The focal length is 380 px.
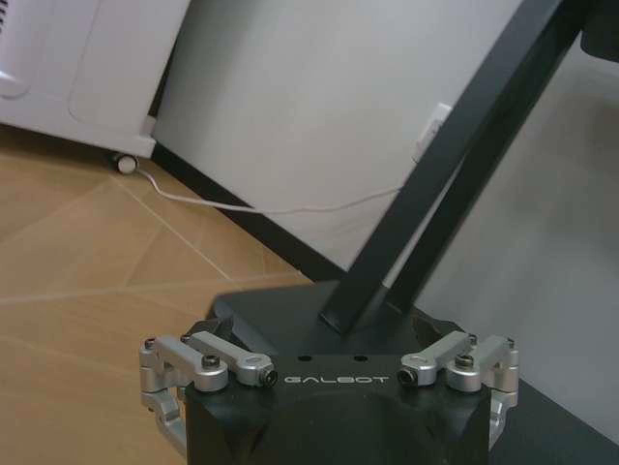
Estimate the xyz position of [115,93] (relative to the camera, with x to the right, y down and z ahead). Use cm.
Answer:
(-38.6, -29.2, 76.6)

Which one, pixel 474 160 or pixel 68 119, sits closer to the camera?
pixel 474 160

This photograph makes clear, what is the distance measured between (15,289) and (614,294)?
787 millimetres

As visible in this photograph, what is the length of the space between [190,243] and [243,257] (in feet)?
0.370

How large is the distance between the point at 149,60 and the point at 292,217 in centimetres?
44.8

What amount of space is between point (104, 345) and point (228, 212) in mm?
605

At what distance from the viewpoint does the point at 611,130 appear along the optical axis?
1.882 feet

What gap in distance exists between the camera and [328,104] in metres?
0.833

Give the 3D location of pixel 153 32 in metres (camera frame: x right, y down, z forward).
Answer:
(-0.307, -0.415, 0.761)

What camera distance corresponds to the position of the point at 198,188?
3.352 feet

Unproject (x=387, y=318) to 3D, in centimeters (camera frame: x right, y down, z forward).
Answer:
(12.2, 12.0, 55.9)

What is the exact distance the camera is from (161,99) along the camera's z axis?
3.700 ft

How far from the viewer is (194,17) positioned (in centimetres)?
105.4

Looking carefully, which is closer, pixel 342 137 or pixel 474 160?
pixel 474 160

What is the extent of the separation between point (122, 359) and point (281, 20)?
33.21 inches

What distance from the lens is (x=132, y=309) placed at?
1.487 ft

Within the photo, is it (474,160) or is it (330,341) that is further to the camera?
(474,160)

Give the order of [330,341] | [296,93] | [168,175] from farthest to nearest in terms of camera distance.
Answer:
[168,175] → [296,93] → [330,341]

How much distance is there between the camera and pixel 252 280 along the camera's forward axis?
694mm

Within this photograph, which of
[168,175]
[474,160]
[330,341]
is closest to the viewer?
[330,341]

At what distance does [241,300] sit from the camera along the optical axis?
1.332ft

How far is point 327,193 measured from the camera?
82.5 cm

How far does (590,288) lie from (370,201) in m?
0.392
